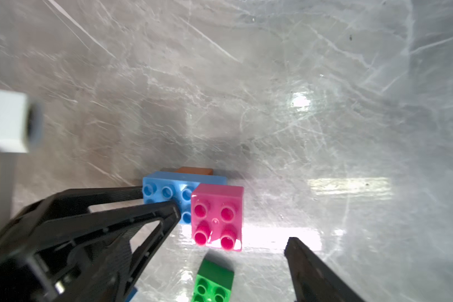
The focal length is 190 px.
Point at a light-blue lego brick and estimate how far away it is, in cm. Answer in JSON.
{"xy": [166, 185], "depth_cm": 13.9}
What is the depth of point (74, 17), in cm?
20.3
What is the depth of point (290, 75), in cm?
14.6
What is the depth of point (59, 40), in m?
0.21
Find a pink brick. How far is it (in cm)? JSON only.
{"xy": [216, 201], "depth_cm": 11.0}
